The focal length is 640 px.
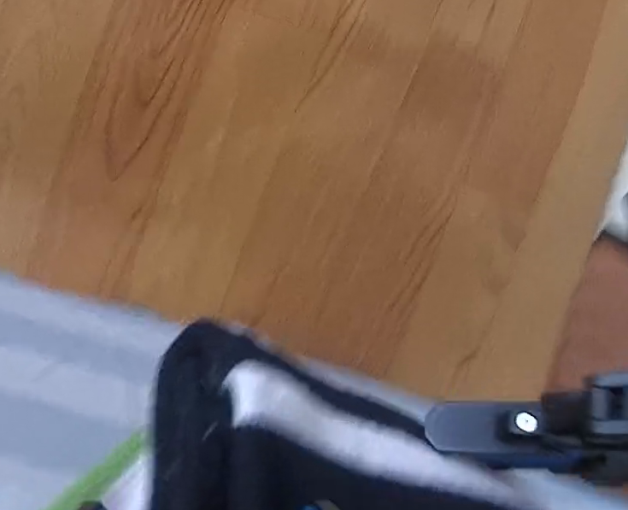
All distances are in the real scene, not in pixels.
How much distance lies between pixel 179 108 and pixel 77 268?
0.162 m

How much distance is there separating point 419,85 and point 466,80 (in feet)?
0.163

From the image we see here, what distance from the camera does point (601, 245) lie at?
659mm

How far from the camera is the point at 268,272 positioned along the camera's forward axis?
571 mm

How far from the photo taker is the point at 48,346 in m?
0.379

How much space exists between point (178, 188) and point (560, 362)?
44.6 cm

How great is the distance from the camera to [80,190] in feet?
1.674

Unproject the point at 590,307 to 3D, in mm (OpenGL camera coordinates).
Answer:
(310, -46, -668)

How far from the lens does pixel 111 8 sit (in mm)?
480

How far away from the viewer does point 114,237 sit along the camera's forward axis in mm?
526

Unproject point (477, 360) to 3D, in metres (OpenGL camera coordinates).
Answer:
(0.170, -0.104, -0.643)

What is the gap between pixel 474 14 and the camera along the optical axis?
1.863ft

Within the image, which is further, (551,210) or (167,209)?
(551,210)

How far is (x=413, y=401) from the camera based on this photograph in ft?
2.030

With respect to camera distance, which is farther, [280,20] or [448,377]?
[448,377]

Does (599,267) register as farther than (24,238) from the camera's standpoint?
Yes

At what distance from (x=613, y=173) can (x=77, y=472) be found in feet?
1.994

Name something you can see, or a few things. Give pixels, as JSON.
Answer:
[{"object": "garment", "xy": [199, 508]}]
